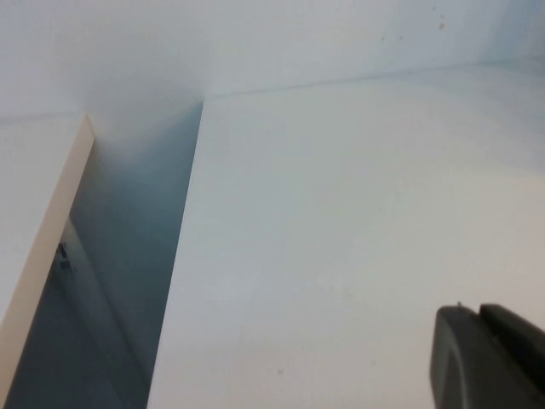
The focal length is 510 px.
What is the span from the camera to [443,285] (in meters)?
0.327

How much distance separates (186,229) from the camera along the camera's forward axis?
1.362ft

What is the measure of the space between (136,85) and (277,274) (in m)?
0.321

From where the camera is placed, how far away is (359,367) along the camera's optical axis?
29.2cm

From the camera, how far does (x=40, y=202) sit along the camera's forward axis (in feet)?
1.543

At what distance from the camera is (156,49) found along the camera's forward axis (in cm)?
54.8

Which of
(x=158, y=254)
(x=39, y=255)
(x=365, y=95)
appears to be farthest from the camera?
(x=158, y=254)

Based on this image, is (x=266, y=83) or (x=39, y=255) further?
(x=266, y=83)

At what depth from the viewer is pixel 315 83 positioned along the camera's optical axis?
0.579m

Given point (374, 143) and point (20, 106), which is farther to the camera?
point (20, 106)

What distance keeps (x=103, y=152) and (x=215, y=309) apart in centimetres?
36.0

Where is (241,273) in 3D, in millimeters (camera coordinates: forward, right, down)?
(363, -20, 44)

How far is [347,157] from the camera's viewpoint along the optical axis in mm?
458

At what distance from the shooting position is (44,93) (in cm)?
57.9

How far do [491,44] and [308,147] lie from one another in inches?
9.80

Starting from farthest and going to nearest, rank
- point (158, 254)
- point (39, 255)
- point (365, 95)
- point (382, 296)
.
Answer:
1. point (158, 254)
2. point (365, 95)
3. point (39, 255)
4. point (382, 296)

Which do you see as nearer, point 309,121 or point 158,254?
point 309,121

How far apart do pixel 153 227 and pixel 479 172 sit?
446 millimetres

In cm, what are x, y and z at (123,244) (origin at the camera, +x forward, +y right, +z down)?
(72.7, -20.6, 4.8)

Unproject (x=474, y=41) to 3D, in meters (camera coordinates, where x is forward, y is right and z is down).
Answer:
(0.556, 0.220, -0.183)

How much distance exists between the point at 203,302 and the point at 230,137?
8.55 inches

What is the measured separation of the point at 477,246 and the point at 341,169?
0.138 meters

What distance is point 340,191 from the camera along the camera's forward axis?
1.380 ft
